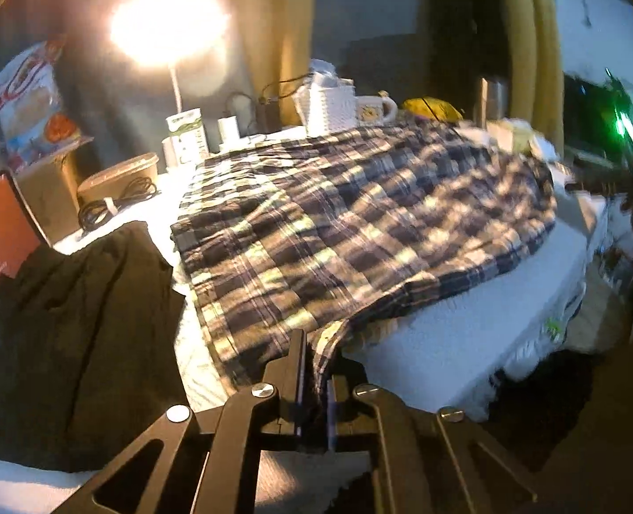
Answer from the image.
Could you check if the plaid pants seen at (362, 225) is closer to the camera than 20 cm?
no

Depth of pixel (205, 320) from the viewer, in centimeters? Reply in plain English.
The camera sees pixel (205, 320) at a depth of 16.9 cm.

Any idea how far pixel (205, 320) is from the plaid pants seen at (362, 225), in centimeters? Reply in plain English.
distance from pixel (205, 320) to the plaid pants seen at (362, 225) is roughly 15.2 cm

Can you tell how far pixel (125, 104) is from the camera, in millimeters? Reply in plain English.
Along the camera's viewing axis, pixel (125, 104) is 372 mm out.

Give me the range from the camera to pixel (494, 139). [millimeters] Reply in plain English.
The estimated depth of pixel (494, 139) from the camera is 478 mm.

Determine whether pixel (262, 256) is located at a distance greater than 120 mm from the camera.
yes

